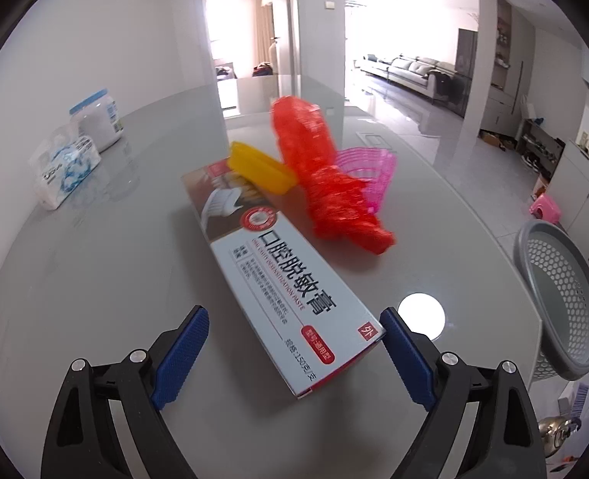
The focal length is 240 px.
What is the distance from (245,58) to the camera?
4.157 metres

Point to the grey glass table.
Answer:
[101,295]

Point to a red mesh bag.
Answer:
(325, 179)

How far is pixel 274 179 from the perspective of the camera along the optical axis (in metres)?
0.180

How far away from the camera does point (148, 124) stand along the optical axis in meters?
0.507

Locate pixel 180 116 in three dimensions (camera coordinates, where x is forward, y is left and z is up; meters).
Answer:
(0.497, 0.293, 0.318)

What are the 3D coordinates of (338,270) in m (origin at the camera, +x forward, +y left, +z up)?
(0.170, -0.033, -0.023)

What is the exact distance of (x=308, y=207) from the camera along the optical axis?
175mm

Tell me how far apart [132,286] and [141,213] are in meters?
0.104

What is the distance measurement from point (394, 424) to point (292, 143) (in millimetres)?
204

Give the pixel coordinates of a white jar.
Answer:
(98, 120)

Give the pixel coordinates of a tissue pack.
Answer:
(63,168)

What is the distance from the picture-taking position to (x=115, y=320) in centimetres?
14.2

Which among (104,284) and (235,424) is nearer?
(235,424)

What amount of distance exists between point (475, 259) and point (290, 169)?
0.185 metres

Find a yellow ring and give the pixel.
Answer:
(261, 172)

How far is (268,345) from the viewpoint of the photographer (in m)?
0.098

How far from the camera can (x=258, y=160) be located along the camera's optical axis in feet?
0.593

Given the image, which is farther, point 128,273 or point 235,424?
point 128,273

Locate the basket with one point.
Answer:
(554, 302)

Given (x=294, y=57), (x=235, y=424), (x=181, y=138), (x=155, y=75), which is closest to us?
(x=235, y=424)

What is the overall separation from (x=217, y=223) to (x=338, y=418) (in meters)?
0.145

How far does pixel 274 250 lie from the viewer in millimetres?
136
